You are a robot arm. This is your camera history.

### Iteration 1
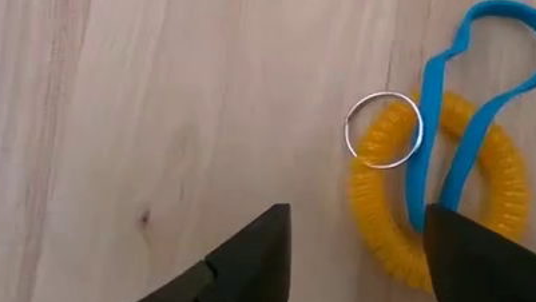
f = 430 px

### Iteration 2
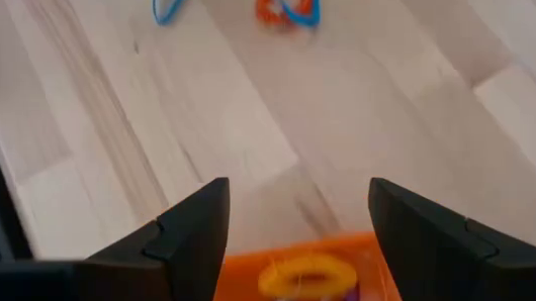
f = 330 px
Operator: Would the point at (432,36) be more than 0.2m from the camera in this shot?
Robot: yes
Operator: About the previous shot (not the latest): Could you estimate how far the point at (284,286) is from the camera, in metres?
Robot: 0.094m
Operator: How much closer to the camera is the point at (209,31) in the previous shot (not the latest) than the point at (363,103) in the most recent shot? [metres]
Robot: 0.113m
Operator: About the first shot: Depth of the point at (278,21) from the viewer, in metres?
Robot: 0.134m
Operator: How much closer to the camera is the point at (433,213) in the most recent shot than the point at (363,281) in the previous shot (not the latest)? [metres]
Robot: 0.047m
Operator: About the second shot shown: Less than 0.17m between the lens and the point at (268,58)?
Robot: no
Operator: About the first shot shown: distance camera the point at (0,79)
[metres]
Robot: 0.147m
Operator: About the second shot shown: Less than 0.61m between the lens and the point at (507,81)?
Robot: yes
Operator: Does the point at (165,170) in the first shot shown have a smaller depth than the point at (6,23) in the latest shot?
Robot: yes
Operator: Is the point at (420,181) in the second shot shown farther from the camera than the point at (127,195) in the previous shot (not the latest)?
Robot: yes
